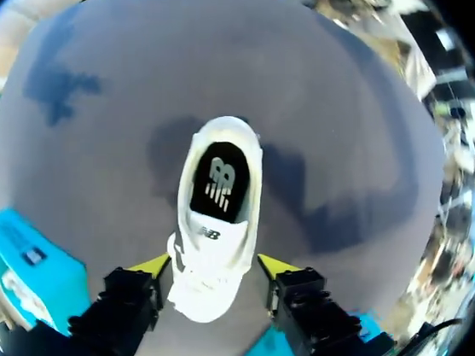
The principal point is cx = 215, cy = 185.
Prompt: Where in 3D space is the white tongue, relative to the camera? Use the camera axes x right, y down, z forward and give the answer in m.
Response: 0.002, 0.044, 0.152

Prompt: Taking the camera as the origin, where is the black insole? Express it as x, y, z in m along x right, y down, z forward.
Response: 0.007, -0.012, 0.204

